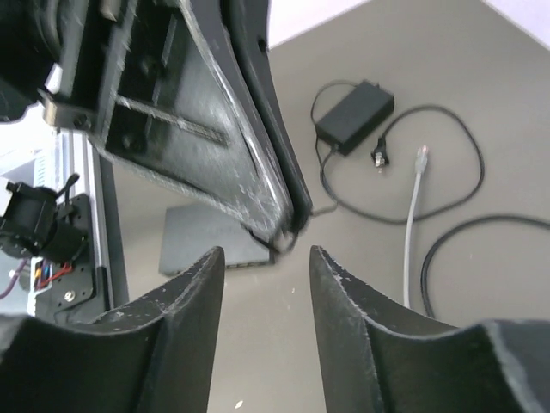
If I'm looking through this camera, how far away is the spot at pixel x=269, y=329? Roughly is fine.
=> 41 centimetres
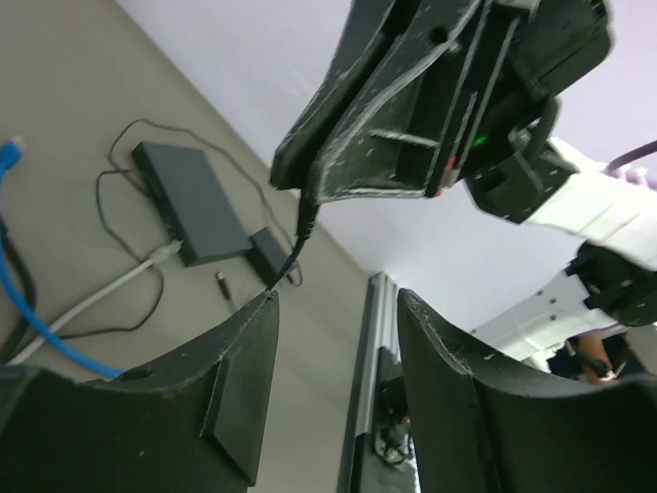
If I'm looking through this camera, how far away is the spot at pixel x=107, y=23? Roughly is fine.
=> 58 centimetres
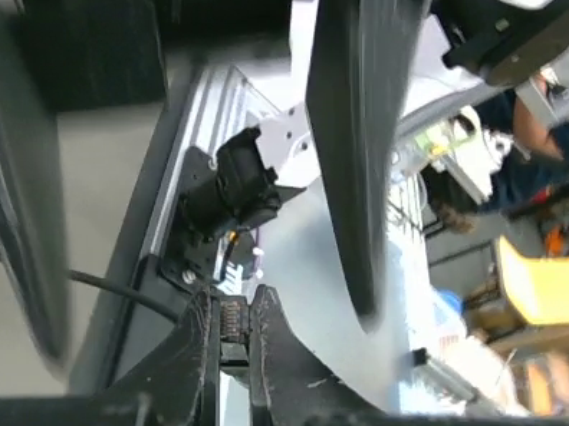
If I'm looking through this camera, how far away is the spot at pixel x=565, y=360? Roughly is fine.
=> 293 centimetres
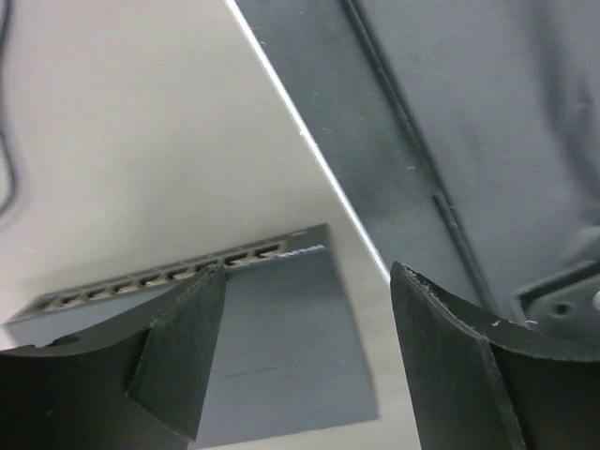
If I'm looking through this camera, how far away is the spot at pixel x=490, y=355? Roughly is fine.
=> 7 centimetres
